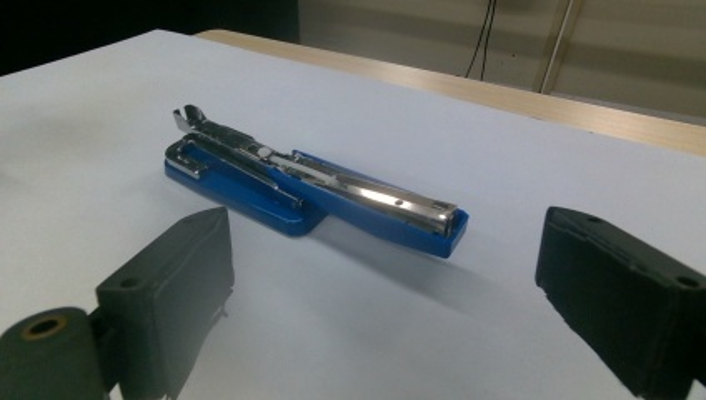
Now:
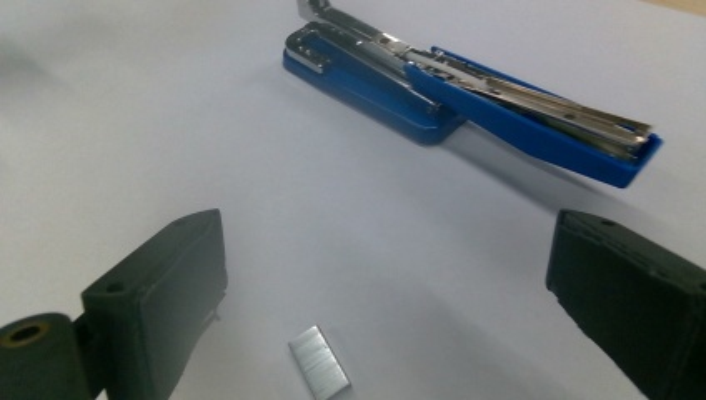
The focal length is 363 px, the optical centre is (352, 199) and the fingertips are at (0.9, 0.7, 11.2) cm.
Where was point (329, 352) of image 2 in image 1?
out of view
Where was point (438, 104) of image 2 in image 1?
[301, 199]
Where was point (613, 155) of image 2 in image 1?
[435, 231]
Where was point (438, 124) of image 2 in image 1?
[303, 217]
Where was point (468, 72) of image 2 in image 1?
[322, 170]
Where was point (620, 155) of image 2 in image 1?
[439, 231]
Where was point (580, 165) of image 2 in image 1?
[413, 242]
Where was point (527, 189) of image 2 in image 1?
[383, 267]
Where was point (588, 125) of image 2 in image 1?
[413, 208]
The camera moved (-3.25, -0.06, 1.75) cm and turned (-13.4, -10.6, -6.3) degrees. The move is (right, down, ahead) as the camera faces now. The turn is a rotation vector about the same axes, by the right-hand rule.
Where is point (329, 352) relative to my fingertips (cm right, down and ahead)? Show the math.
Match in image 1: out of view, so can't triangulate
Depth ~ 13.4 cm
Right of the camera = (x - centre x) * depth / focal length = (329 - 352) * 13.4 / 363 = -0.8 cm
Down from the camera = (y - centre y) * depth / focal length = (352 - 199) * 13.4 / 363 = 5.6 cm
Offset = (right, down, depth) - fingertips = (-0.8, 5.6, 13.4) - (0.9, 0.7, 11.2) = (-1.7, 4.9, 2.2) cm
If I closed now, would that point be between the fingertips? no
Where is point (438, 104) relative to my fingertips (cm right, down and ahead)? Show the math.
Match in image 1: (301, 199)
Lens distortion: small
Without the rotation = (301, 199) rotated by (13.4, 10.6, 6.3) degrees = (373, 111)
Parallax in x = 373 - 438 = -65 px
Pixels from centre = 373 - 352 = 21 px
Depth = (focal length * move right - pixels from centre * move ahead) / parallax = (363 * (-3.25) - 21 * 1.75) / (-65) = (-1179.75 - 36.75) / (-65) = -1216.5 / (-65) = 18.7 cm
Right of the camera = (x - centre x) * depth / focal length = (438 - 352) * 18.7 / 363 = 4.4 cm
Down from the camera = (y - centre y) * depth / focal length = (104 - 199) * 18.7 / 363 = -4.9 cm
Offset = (right, down, depth) - fingertips = (4.4, -4.9, 18.7) - (0.9, 0.7, 11.2) = (3.5, -5.6, 7.5) cm
If I closed now, would that point be between the fingertips? no
